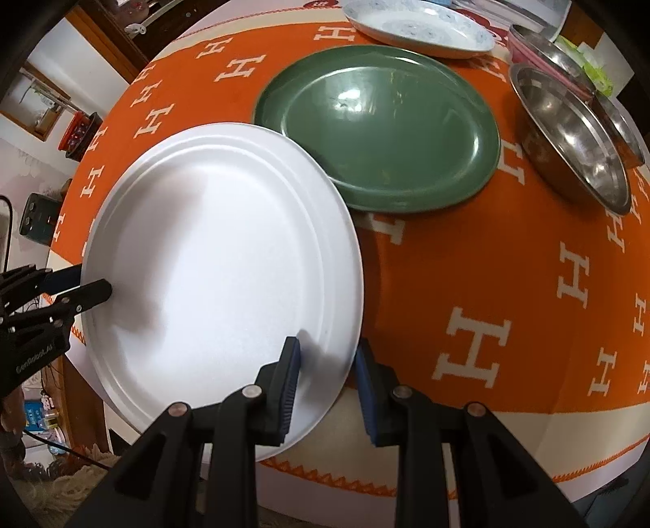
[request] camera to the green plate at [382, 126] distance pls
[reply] 0.147 m
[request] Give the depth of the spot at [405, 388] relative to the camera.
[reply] 0.076 m
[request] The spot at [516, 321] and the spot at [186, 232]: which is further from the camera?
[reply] The spot at [186, 232]
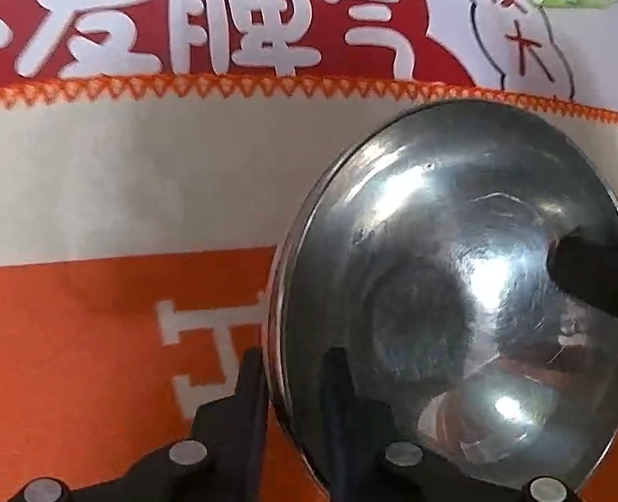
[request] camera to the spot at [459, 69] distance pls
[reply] 0.242 m
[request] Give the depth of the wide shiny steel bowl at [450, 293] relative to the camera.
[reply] 0.149 m
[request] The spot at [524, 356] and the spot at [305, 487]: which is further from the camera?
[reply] The spot at [305, 487]
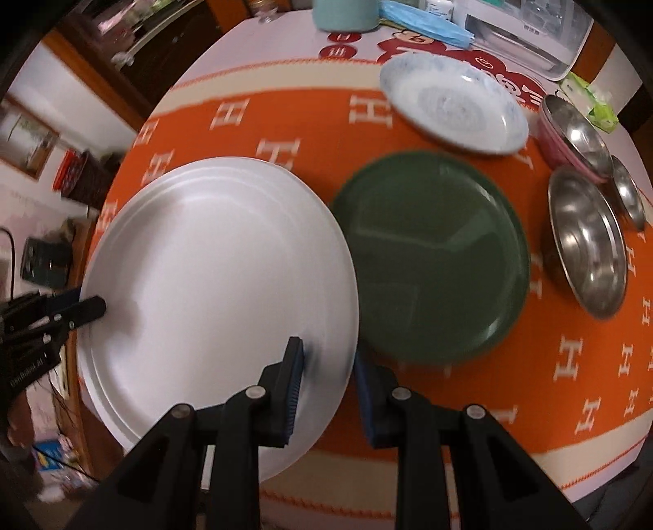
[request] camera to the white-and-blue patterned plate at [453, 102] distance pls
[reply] 0.209 m
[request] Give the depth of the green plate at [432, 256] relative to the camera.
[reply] 0.187 m
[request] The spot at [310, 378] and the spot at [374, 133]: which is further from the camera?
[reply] The spot at [374, 133]
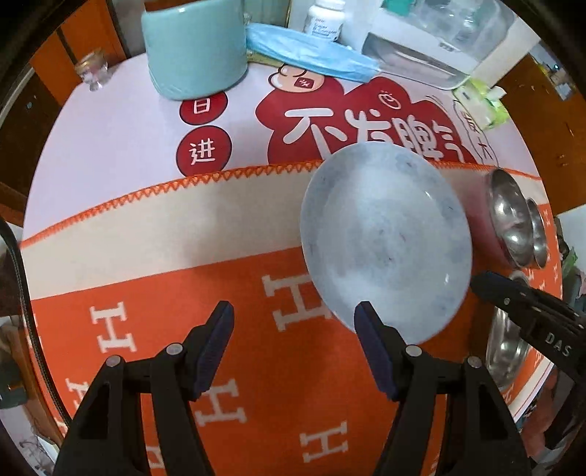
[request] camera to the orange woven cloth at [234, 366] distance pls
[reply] 0.158 m
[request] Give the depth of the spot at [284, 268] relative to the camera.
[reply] 0.178 m
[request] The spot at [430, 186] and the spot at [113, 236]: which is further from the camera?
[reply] The spot at [430, 186]
